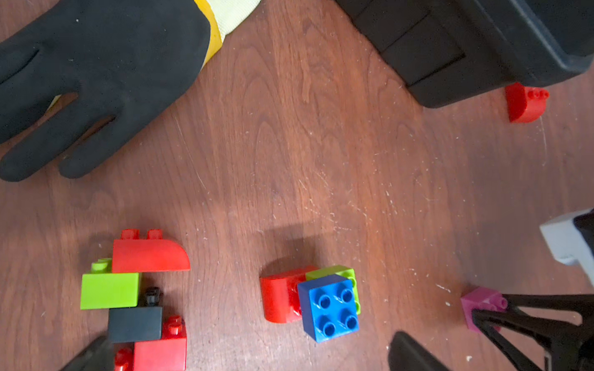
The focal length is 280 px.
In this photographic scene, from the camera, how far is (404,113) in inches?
12.14

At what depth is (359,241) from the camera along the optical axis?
27.2 centimetres

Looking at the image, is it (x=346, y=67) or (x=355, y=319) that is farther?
(x=346, y=67)

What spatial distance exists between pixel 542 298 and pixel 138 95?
349 millimetres

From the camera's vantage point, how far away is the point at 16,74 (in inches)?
5.86

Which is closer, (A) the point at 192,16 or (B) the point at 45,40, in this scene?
(B) the point at 45,40

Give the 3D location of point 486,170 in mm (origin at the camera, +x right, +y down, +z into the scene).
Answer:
(206, -16, 350)

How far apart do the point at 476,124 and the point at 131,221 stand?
36.9 cm

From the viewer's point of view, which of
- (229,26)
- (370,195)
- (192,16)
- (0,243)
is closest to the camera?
(0,243)

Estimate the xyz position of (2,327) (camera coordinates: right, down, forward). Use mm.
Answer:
(-187, 85, 152)

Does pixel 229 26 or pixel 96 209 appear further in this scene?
pixel 229 26

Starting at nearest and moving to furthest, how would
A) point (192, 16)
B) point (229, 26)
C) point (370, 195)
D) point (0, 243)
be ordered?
point (0, 243) → point (192, 16) → point (229, 26) → point (370, 195)

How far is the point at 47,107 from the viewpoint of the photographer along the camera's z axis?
16.6 centimetres

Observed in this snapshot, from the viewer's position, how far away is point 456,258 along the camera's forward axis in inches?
12.52

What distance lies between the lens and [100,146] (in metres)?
0.167

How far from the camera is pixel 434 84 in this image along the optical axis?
0.928 feet

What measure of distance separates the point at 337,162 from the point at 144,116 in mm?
169

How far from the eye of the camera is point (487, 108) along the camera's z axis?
14.22 inches

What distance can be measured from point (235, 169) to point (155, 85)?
8.4 cm

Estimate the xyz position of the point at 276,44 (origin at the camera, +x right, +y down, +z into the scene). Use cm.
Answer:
(-2.0, -12.0, 25.3)

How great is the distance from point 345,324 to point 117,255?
0.485 ft

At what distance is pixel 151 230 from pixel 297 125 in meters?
0.149

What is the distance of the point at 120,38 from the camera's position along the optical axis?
0.186 meters
